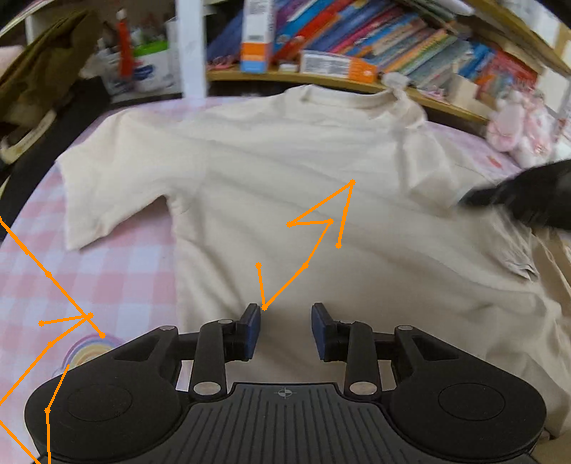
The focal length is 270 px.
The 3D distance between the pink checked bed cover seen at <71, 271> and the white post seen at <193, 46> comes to 372 millimeters.
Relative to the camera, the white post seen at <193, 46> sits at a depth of 319 millimeters.
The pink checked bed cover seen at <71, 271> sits 172 millimeters from the camera.
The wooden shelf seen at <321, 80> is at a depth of 401 millimeters.
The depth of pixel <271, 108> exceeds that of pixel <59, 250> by 175 millimeters.
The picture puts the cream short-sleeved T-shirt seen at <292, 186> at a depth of 242 millimeters.
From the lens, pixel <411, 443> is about 39 millimeters away.
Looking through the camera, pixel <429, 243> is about 214 millimeters away.
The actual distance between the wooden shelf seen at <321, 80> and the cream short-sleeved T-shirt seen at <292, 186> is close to 289 millimeters.
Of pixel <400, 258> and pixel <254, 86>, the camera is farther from pixel <254, 86>.
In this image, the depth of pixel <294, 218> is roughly 209 millimeters.
